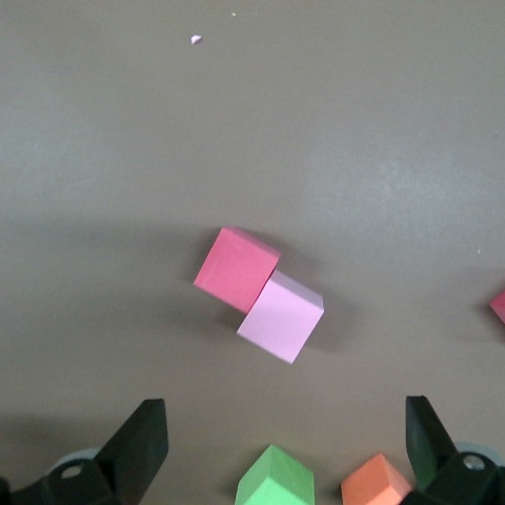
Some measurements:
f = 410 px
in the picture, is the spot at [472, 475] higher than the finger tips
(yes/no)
No.
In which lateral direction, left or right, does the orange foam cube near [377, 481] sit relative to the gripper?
Right.
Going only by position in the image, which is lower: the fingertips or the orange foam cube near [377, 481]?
The orange foam cube near [377, 481].
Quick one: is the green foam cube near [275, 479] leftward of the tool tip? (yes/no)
Yes.
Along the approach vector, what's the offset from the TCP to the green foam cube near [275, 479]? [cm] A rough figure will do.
22 cm.
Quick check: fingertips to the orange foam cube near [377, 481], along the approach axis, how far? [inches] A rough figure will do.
9 in.
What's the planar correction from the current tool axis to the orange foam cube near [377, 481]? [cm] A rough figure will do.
Right: 8 cm / down: 20 cm.
